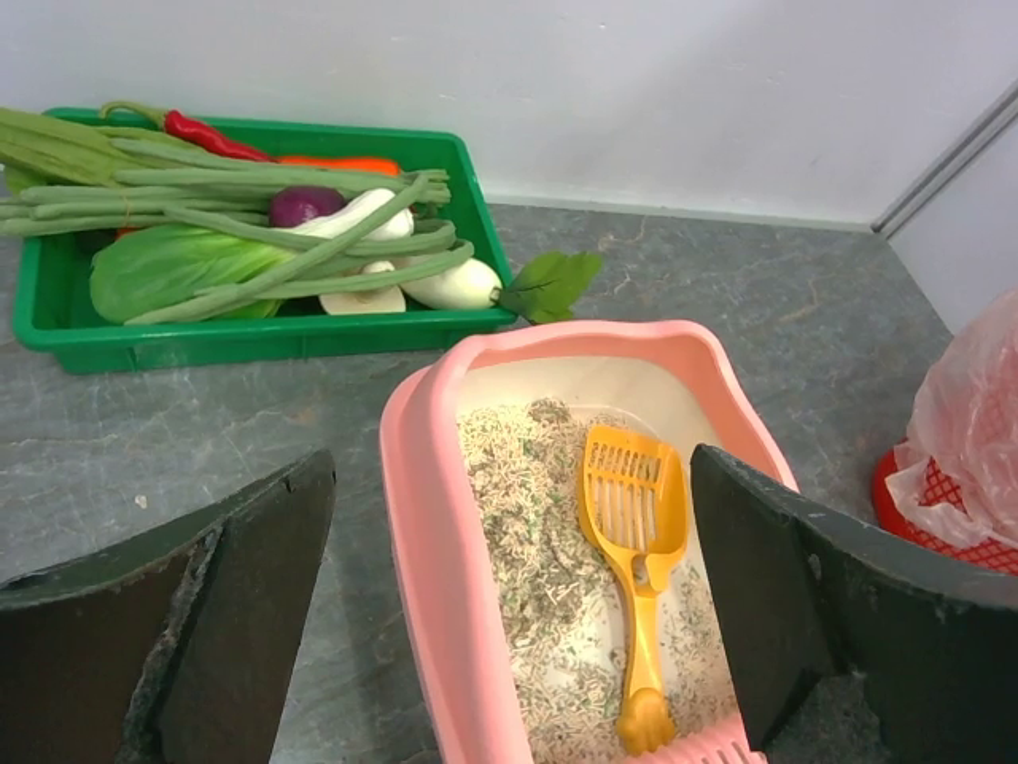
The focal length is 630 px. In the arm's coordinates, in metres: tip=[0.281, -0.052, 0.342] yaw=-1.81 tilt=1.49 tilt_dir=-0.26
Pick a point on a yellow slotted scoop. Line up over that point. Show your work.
Yellow slotted scoop: at (633, 513)
Going straight down, the gripper lands at: (382, 695)
Gap right in the image ≈ 0.194 m
Gap up in the image ≈ 0.148 m
Image right, in the arm's axes = (cos(yaw), sin(yaw)) = (cos(-1.81), sin(-1.81)) = (-0.237, -0.972)
Image up, in the arm's axes = (-sin(yaw), cos(yaw)) = (0.972, -0.237)
Move = gap right * image right + gap up * image up = 0.194 * (-0.237, -0.972) + 0.148 * (0.972, -0.237) = (0.098, -0.224) m
New position = tip + move = (0.281, -0.052) + (0.098, -0.224) = (0.379, -0.276) m
Distance to move = sqrt(0.098^2 + (-0.224)^2) = 0.244 m
Lined up before moving (within 0.02 m)? 0.244 >= 0.02, so no
